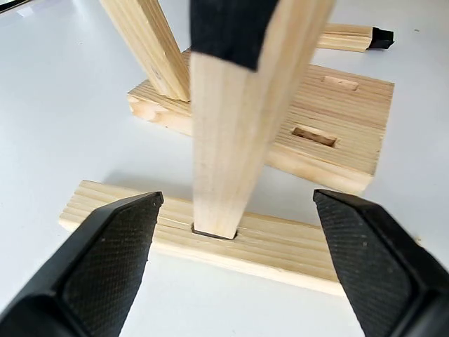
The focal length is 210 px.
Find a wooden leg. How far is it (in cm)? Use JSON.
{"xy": [139, 20], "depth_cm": 14.4}
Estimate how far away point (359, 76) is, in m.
0.228
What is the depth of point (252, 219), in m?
0.137
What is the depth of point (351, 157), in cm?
16.3
